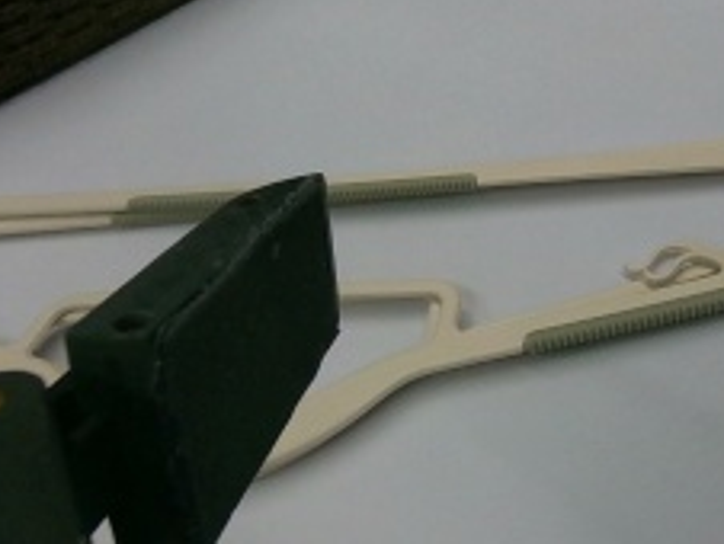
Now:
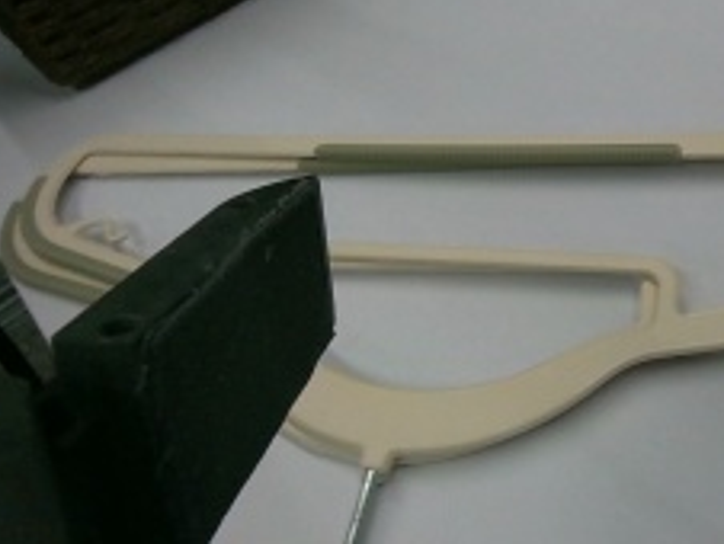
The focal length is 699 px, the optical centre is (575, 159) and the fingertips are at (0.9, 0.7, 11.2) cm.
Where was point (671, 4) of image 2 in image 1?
[491, 47]
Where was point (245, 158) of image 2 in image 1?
[52, 217]
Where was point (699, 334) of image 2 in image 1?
[474, 346]
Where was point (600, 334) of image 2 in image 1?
[385, 355]
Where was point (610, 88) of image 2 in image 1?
[424, 126]
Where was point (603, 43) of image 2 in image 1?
[424, 85]
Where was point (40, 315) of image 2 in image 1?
out of view
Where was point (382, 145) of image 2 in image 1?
[195, 194]
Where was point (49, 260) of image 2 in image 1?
out of view
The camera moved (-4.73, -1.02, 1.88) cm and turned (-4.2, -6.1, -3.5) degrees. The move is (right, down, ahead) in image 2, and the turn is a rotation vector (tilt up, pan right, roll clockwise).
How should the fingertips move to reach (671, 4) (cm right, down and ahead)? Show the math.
Same point in image 1: (491, 47)
Lens distortion: small
Corrected for the turn = (491, 47) rotated by (4.2, 6.1, 3.5) degrees = (574, -8)
Shift in x = 574 - 671 = -97 px
Pixels from centre = 574 - 575 = -1 px
Depth = (focal length * move right - pixels from centre * move ahead) / shift = (699 * (-4.73) - (-1) * 1.88) / (-97) = (-3306.27 - (-1.88)) / (-97) = -3304.39 / (-97) = 34.1 cm
Right of the camera = (x - centre x) * depth / focal length = (671 - 575) * 34.1 / 699 = 4.7 cm
Down from the camera = (y - centre y) * depth / focal length = (4 - 159) * 34.1 / 699 = -7.6 cm
Offset = (right, down, depth) - fingertips = (4.7, -7.6, 34.1) - (0.9, 0.7, 11.2) = (3.8, -8.3, 22.9) cm
Between the fingers? no
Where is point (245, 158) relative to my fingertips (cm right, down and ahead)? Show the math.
Same point in image 1: (52, 217)
Lens distortion: small
Corrected for the turn = (52, 217) rotated by (4.2, 6.1, 3.5) degrees = (160, 136)
Shift in x = 160 - 245 = -85 px
Pixels from centre = 160 - 575 = -415 px
Depth = (focal length * move right - pixels from centre * move ahead) / shift = (699 * (-4.73) - (-415) * 1.88) / (-85) = (-3306.27 - (-780.2)) / (-85) = -2526.07 / (-85) = 29.7 cm
Right of the camera = (x - centre x) * depth / focal length = (245 - 575) * 29.7 / 699 = -14.0 cm
Down from the camera = (y - centre y) * depth / focal length = (158 - 159) * 29.7 / 699 = 0.0 cm
Offset = (right, down, depth) - fingertips = (-14.0, 0.0, 29.7) - (0.9, 0.7, 11.2) = (-14.9, -0.7, 18.5) cm
Between the fingers? no
